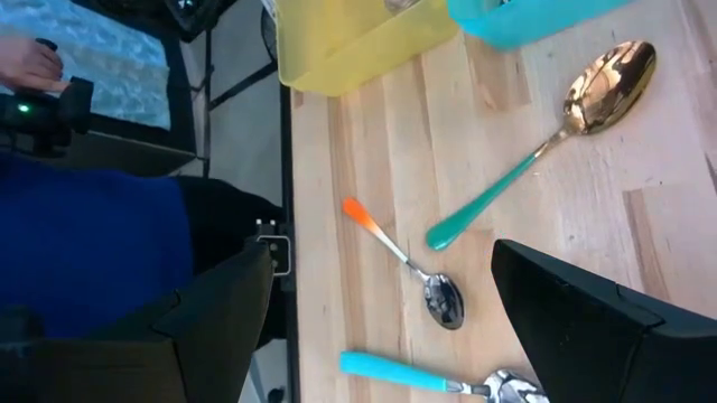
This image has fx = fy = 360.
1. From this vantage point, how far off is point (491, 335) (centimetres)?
Close to 28.0 cm.
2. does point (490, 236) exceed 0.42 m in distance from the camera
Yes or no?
no
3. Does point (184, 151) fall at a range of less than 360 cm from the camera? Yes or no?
yes
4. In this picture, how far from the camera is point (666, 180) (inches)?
Looks like 8.9 in.
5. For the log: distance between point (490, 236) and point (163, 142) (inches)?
Straight line: 90.4 in.
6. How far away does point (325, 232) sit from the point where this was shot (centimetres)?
Its depth is about 40.4 cm.
